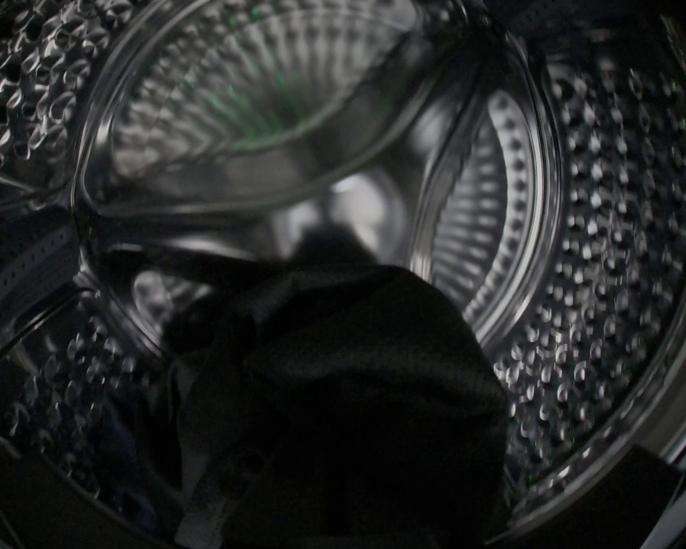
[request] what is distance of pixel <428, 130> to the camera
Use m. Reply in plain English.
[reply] From the lens, pixel <428, 130> is about 0.133 m away.
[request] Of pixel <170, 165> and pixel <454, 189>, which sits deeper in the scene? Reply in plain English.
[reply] Given pixel <170, 165> and pixel <454, 189>, the farther one from the lens is pixel <454, 189>.
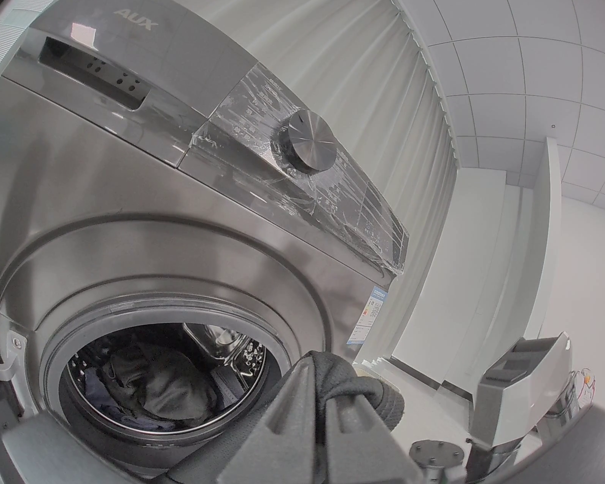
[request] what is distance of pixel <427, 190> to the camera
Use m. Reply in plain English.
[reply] From the lens, pixel <427, 190> is about 1.642 m away.
